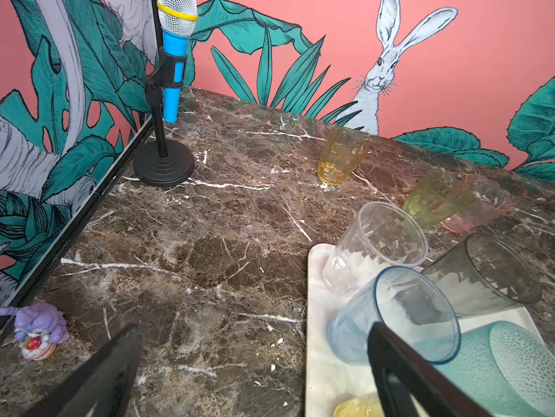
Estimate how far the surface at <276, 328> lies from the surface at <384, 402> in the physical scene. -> 26.3 cm
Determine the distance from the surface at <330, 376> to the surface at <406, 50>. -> ~63.2 cm
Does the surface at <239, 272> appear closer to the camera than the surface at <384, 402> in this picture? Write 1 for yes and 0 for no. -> 0
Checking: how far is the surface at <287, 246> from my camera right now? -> The surface at <287, 246> sits about 41.4 cm away.
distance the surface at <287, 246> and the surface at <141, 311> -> It's about 23.8 cm.
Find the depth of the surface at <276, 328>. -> Roughly 33.5 cm.
